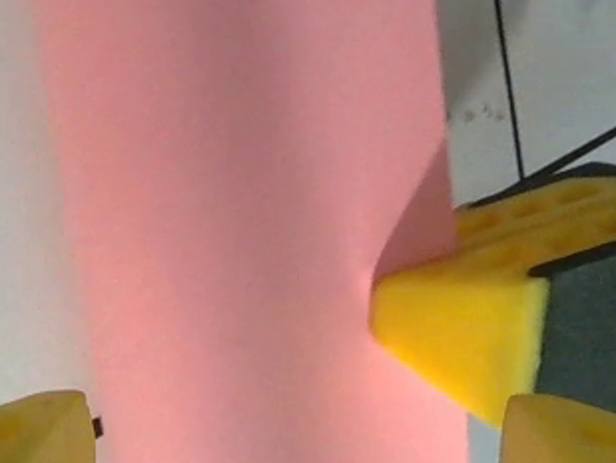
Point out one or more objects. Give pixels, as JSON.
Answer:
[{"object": "paper", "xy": [250, 120]}]

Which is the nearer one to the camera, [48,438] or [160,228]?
[48,438]

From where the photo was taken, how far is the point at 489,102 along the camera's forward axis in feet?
0.806

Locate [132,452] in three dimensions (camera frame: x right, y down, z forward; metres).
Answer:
(-0.035, 0.043, 0.161)

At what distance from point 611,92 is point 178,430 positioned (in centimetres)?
22.3

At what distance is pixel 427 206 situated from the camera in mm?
175

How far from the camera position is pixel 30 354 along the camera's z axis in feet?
0.474

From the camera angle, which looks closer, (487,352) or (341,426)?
(487,352)

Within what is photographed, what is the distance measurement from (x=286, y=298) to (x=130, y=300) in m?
0.032

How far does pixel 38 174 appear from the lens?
0.466ft

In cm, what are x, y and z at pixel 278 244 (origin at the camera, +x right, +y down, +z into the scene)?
(-0.6, 0.2, 16.2)

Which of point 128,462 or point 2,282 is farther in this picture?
point 128,462

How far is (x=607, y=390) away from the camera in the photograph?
0.523ft

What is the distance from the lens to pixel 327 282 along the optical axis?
17.0 centimetres

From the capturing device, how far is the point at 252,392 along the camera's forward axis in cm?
16.8

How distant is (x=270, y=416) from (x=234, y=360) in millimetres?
16

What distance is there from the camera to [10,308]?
141mm

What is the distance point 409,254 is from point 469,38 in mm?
91
